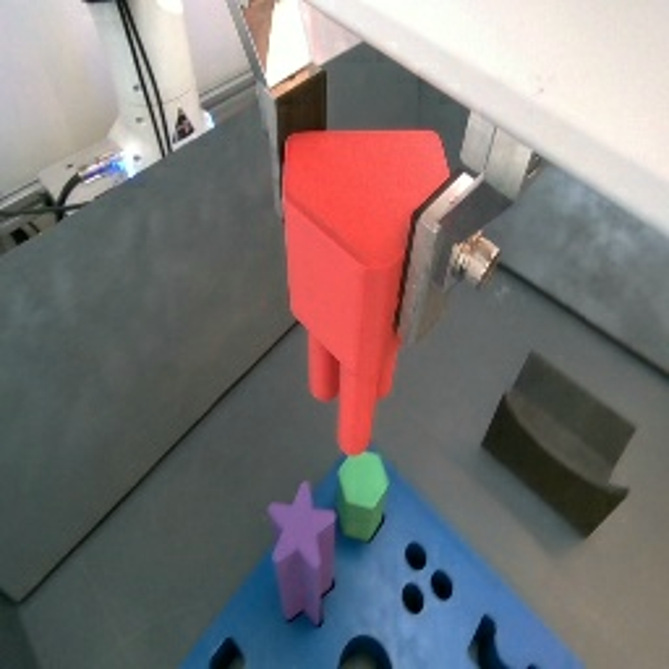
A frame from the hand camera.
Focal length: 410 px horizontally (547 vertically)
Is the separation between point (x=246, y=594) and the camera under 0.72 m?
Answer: yes
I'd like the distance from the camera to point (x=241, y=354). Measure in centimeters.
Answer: 50.0 cm
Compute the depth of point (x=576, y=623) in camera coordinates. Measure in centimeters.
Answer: 37.0 cm
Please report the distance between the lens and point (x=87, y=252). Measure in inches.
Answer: 15.6 in
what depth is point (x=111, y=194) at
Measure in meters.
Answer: 0.411 m
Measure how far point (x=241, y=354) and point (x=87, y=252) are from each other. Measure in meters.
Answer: 0.184 m
